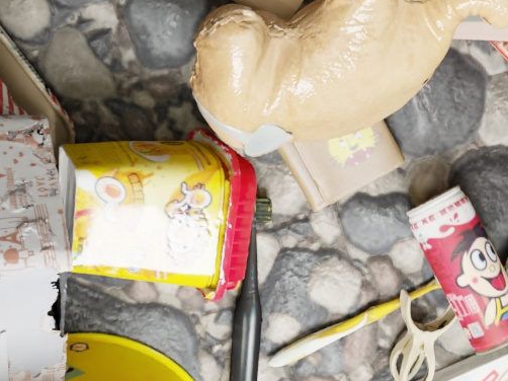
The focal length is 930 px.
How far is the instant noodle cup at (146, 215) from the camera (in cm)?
68.0
